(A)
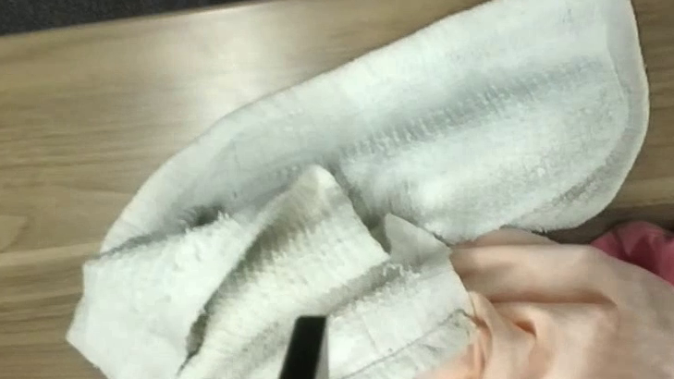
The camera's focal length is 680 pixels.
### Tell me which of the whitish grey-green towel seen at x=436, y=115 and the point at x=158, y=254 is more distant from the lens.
whitish grey-green towel seen at x=436, y=115

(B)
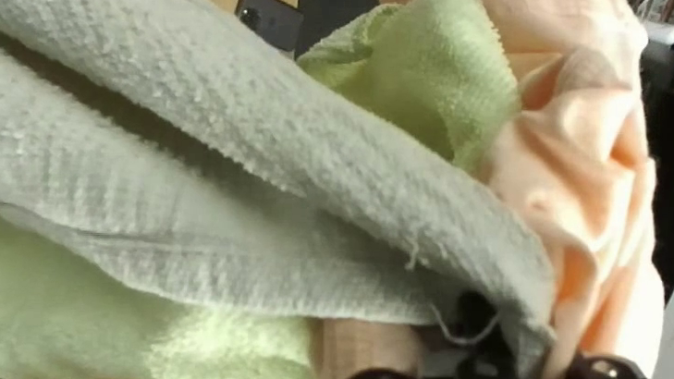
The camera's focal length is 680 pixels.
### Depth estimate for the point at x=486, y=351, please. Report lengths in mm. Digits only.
128

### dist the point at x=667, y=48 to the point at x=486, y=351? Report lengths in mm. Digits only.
2914

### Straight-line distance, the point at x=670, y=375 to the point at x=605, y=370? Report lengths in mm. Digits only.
3259

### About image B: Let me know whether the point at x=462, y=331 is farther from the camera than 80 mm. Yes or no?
Yes.

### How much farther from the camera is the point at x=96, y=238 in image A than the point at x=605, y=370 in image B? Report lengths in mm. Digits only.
236

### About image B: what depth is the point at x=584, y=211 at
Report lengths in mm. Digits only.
139

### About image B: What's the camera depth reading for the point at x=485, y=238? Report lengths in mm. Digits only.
131

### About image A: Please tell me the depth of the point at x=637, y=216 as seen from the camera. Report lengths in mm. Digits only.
319

